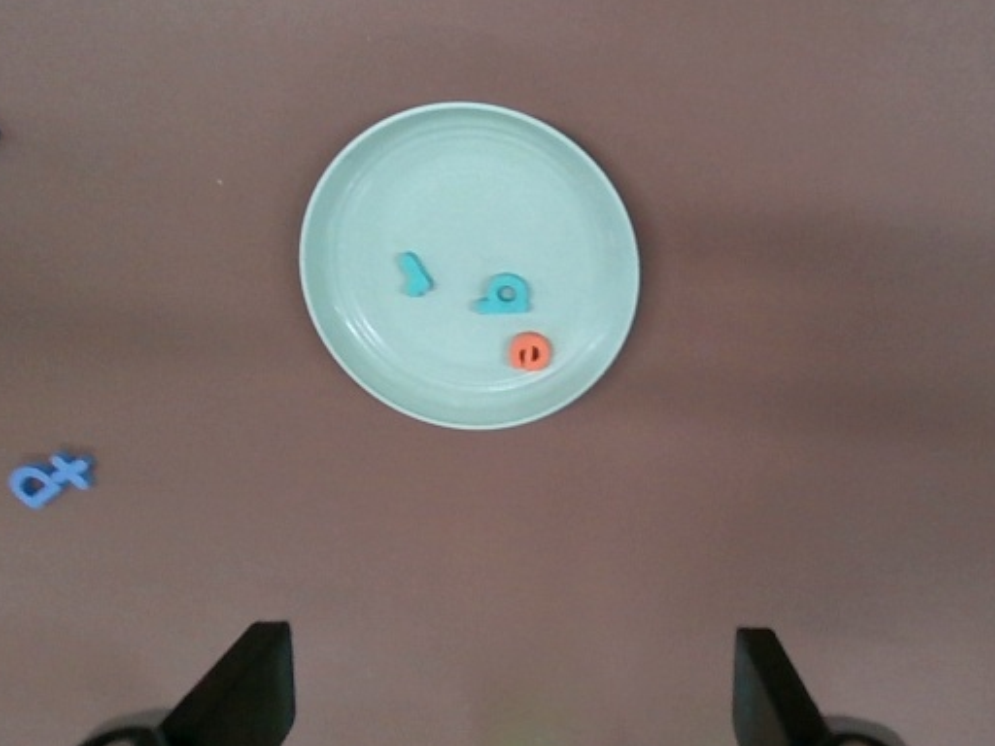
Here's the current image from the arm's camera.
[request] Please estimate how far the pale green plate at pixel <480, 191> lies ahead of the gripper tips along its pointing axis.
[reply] 30 cm.
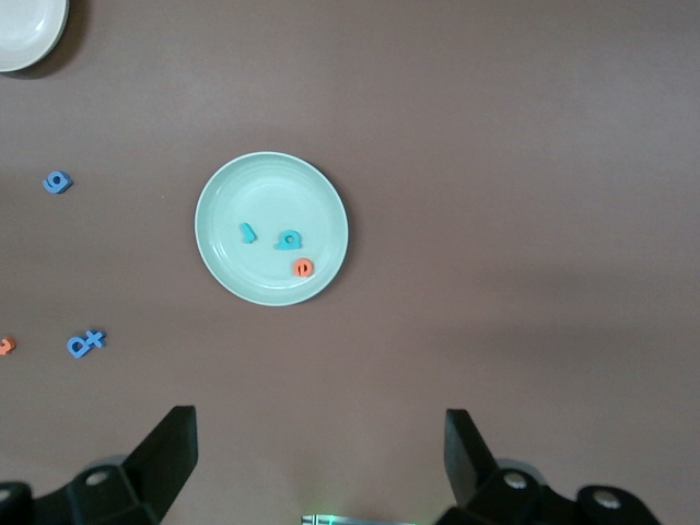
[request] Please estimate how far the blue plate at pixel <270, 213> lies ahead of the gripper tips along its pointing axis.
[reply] 40 cm.
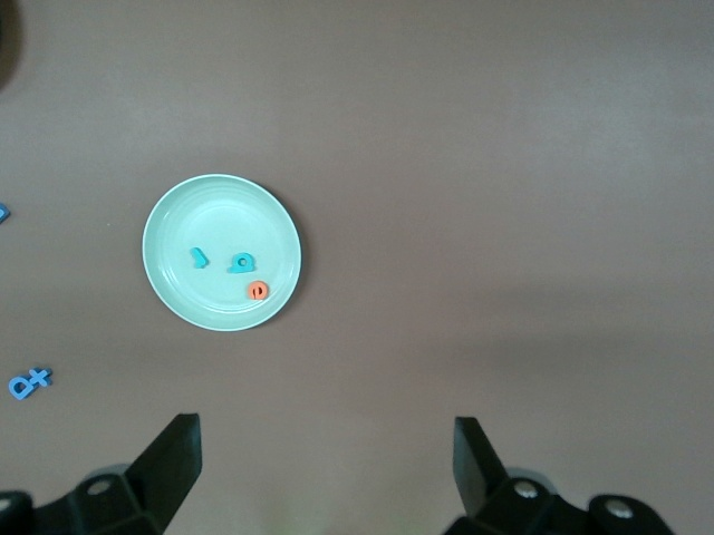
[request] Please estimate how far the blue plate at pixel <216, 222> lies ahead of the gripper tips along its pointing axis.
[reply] 40 cm.
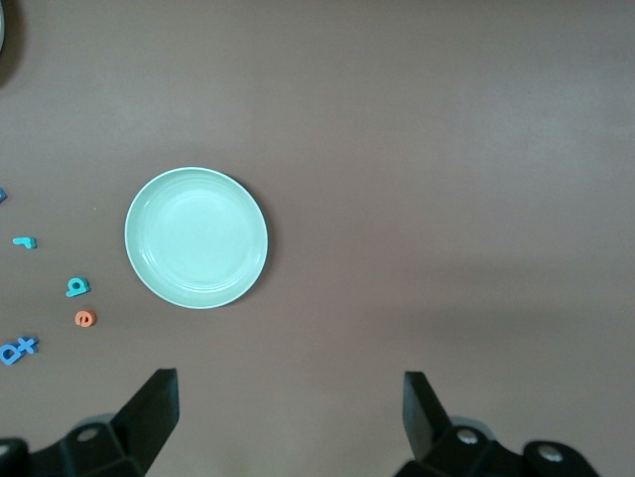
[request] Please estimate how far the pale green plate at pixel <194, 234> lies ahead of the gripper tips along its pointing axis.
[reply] 39 cm.
